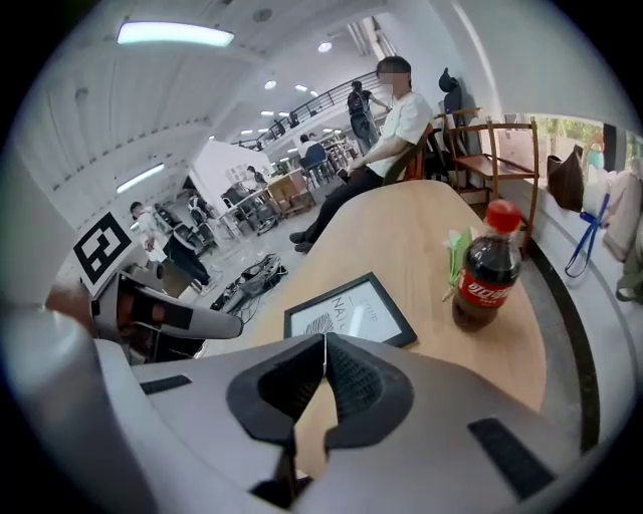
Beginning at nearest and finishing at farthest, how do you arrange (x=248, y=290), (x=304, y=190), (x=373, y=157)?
(x=373, y=157)
(x=248, y=290)
(x=304, y=190)

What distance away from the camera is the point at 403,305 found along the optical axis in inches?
8.95

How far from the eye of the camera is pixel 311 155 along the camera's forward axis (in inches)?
108.72

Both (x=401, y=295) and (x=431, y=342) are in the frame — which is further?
(x=401, y=295)

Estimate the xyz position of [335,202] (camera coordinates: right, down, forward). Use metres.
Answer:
(0.079, -0.400, 1.057)

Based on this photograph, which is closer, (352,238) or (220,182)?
(352,238)

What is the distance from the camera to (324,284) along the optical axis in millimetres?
347

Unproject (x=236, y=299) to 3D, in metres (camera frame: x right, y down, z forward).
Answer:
(-0.807, 0.386, 1.271)

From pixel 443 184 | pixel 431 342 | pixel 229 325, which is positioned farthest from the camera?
pixel 443 184

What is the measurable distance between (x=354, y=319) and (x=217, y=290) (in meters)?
2.229

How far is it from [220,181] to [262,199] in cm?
188.4

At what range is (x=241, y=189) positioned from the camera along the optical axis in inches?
152.41

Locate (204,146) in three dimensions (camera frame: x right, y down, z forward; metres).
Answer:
(-3.114, -2.918, 2.827)

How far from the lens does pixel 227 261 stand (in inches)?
104.49

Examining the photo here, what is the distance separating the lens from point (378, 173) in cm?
81.6

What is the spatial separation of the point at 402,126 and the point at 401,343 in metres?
0.970

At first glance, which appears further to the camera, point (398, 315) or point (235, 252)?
point (235, 252)

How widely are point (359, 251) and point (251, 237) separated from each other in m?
3.354

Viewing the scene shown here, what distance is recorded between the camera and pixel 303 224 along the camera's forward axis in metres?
2.310

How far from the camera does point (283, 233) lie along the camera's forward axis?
2.396m

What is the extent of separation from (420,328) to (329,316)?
5.98 inches

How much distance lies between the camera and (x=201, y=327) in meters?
0.112

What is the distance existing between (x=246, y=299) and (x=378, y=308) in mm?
1400
